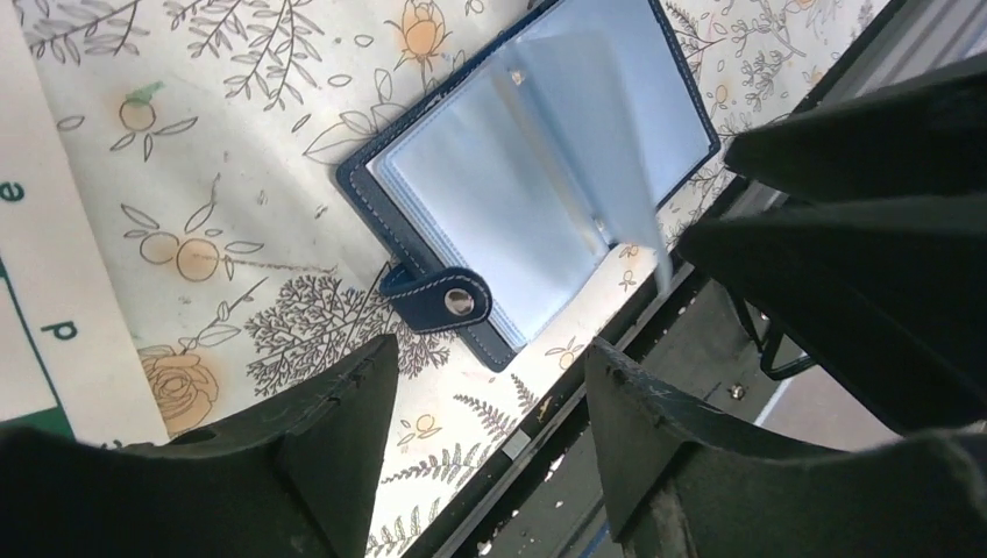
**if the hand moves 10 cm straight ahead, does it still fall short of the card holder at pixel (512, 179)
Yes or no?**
No

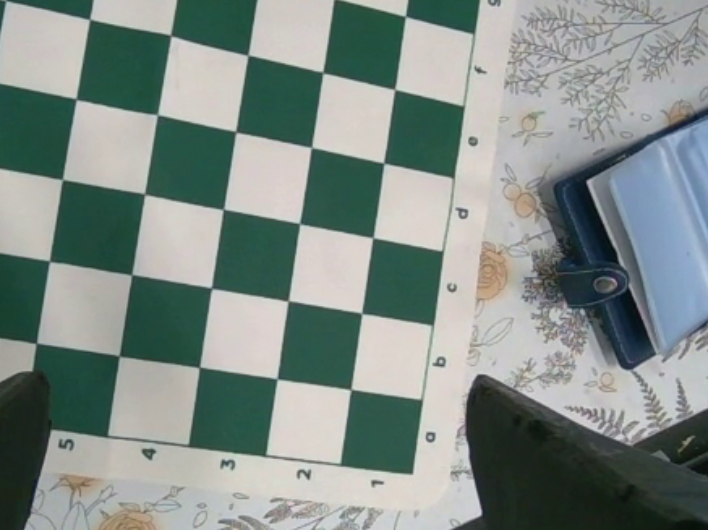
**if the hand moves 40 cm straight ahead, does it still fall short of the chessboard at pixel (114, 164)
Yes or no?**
No

